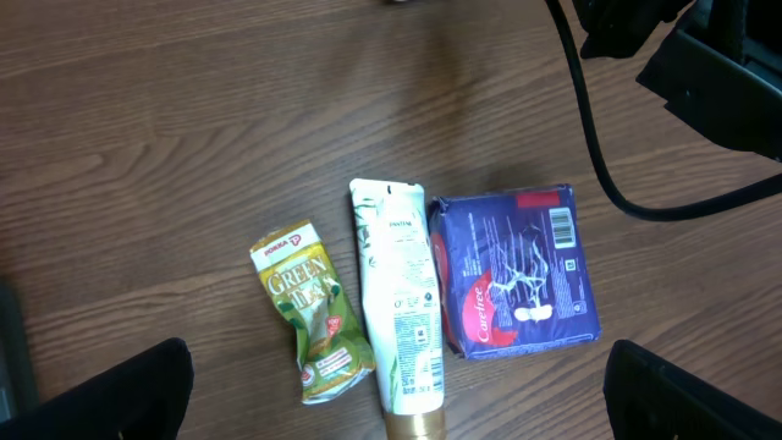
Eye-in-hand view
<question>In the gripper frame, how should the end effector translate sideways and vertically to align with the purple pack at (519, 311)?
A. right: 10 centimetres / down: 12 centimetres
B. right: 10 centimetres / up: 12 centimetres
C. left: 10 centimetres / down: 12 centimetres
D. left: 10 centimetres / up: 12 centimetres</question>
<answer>A</answer>
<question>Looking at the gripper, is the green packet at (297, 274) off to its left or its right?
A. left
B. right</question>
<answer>A</answer>
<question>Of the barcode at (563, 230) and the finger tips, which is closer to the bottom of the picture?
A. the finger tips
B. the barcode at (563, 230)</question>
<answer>A</answer>
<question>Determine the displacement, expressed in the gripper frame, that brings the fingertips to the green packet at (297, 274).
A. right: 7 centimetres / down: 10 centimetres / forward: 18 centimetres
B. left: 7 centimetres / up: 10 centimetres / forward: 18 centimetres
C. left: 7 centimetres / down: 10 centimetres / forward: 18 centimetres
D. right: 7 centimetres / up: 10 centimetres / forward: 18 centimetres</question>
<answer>C</answer>
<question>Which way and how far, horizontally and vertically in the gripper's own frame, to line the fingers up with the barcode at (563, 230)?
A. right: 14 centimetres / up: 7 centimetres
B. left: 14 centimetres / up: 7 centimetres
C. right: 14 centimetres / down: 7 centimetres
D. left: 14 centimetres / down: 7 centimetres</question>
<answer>C</answer>
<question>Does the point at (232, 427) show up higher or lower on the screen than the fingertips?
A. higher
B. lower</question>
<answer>B</answer>
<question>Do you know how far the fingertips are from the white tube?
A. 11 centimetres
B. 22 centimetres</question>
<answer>B</answer>
